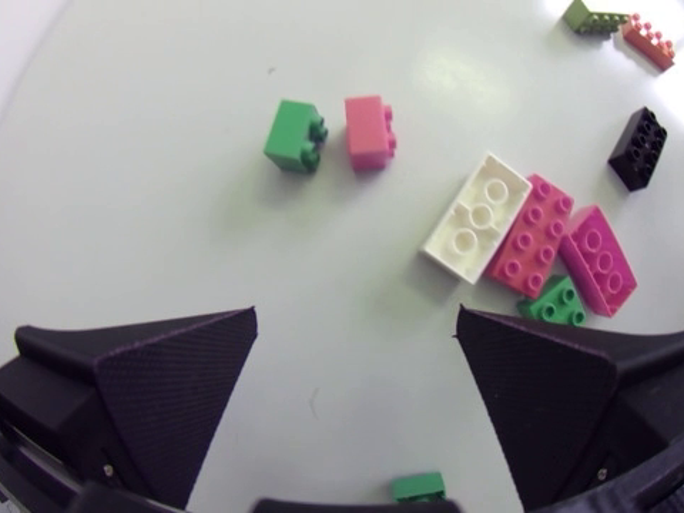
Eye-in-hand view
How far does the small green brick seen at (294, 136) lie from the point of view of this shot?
15.2 cm or so.
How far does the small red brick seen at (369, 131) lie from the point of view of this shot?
14.8 cm or so.
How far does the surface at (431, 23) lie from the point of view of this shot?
17.5 cm or so.
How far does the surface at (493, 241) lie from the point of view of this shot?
15.1 cm or so.
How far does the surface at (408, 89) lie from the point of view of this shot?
17.7 cm or so.
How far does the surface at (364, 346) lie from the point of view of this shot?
17.8 cm or so.
